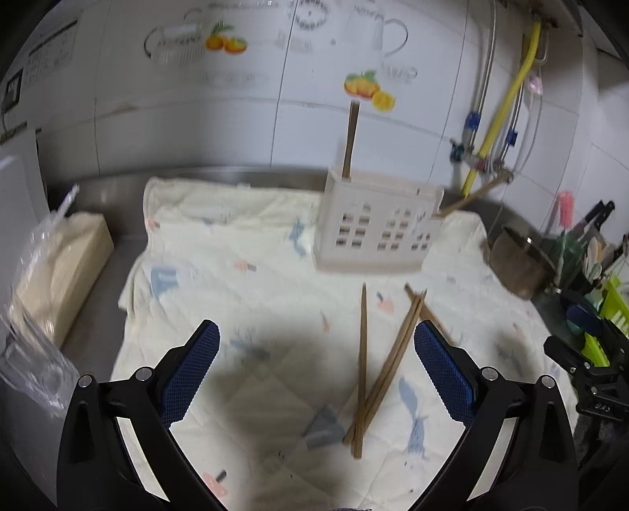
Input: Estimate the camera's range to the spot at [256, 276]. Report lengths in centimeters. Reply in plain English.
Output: The camera sees the spot at [256, 276] at a depth of 32.3 cm.
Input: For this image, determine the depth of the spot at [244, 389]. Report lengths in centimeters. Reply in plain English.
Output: The spot at [244, 389] lies at roughly 19.9 cm from the camera.
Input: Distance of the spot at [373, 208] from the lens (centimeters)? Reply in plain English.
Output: The spot at [373, 208] appears at a camera distance of 30.1 cm.
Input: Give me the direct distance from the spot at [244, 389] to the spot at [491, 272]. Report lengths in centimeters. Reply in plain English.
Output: In the real scene, the spot at [244, 389] and the spot at [491, 272] are separated by 52.8 cm, point to point.
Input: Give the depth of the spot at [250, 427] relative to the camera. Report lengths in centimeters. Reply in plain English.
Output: From the viewpoint of this photo, the spot at [250, 427] is 16.8 cm away.
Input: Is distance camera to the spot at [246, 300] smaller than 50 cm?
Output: yes
